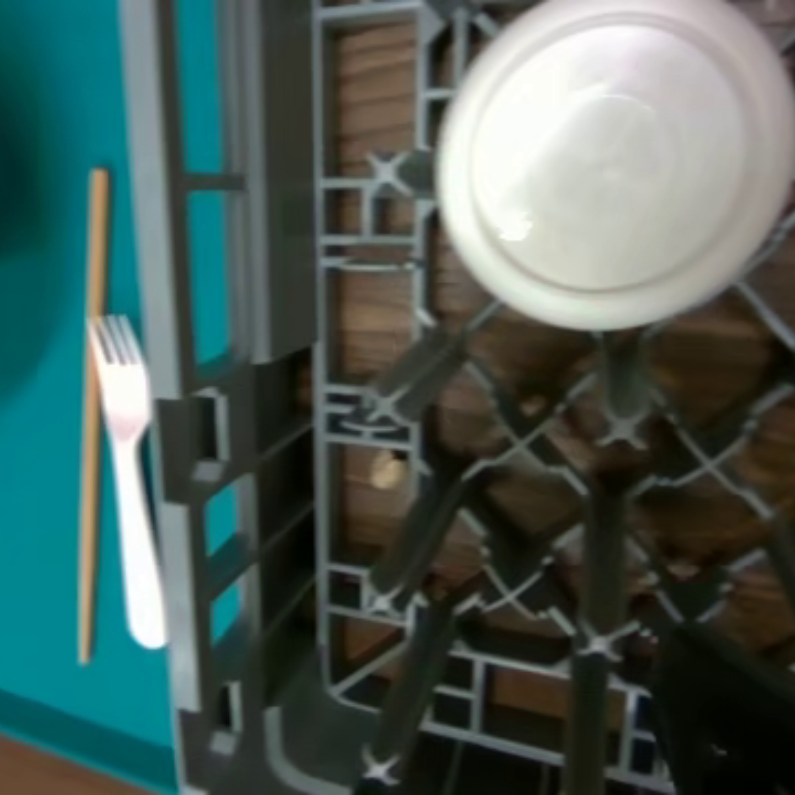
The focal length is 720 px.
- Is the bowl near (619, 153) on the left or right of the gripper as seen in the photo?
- right
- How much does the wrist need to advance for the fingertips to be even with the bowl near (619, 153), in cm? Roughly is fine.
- 5 cm
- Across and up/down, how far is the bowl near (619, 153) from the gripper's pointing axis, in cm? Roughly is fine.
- right: 5 cm, up: 6 cm
